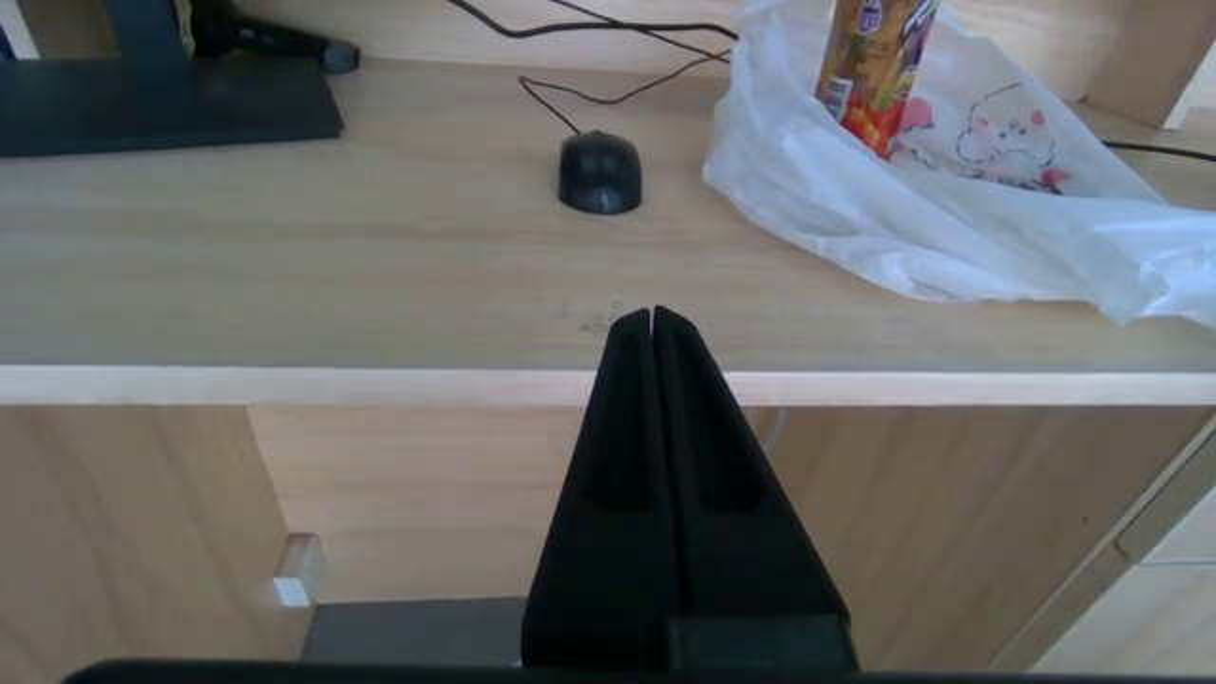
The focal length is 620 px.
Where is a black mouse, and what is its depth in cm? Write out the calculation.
Location: (601, 162)
Opposite edges: (561, 172), (641, 172)
Size in the image = 641 - 561 = 80 px
Physical size ≈ 4.9 cm
Depth = focal length × physical size / size in the image = 620 × 4.9 / 80 = 38.0 cm
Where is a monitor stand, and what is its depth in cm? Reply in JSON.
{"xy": [149, 101], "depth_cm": 43.5}
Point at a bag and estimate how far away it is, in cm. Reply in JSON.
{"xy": [1007, 211], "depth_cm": 26.9}
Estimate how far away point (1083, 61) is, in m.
0.65
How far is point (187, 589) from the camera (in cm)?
71.7
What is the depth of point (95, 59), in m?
0.49
